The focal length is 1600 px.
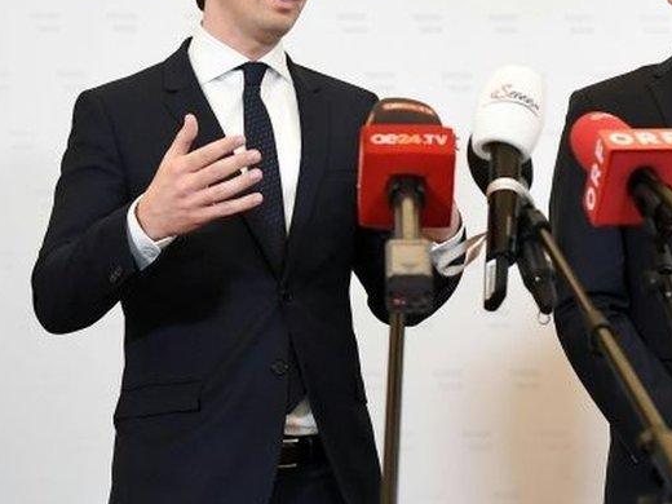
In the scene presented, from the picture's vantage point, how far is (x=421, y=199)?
1822mm

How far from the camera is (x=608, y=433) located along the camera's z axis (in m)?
3.76

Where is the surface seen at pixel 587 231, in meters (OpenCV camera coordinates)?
(0.41, -0.03, 2.62)

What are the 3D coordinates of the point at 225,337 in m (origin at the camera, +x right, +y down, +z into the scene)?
(-0.17, 0.13, 2.41)

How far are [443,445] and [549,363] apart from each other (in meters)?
0.32

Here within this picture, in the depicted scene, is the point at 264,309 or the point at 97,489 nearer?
the point at 264,309

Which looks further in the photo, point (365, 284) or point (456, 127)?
point (456, 127)

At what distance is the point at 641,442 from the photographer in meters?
1.60

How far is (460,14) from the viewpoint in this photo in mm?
3813

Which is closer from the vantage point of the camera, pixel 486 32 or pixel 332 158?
pixel 332 158

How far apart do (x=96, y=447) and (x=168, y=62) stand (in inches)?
54.3

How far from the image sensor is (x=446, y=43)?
380cm

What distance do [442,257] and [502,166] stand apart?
1.36 ft

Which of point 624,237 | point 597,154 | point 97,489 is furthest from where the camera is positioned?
point 97,489

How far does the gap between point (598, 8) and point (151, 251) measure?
1.90 metres

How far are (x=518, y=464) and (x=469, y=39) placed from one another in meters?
1.02

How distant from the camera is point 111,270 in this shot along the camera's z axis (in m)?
2.28

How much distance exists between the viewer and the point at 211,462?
2364 millimetres

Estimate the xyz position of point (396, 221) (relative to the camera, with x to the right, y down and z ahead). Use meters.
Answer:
(0.07, -0.03, 1.74)

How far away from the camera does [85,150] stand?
2532 millimetres

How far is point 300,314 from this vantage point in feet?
8.03

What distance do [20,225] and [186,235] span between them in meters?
1.38

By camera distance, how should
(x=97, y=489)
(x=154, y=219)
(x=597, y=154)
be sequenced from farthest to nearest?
(x=97, y=489) > (x=154, y=219) > (x=597, y=154)
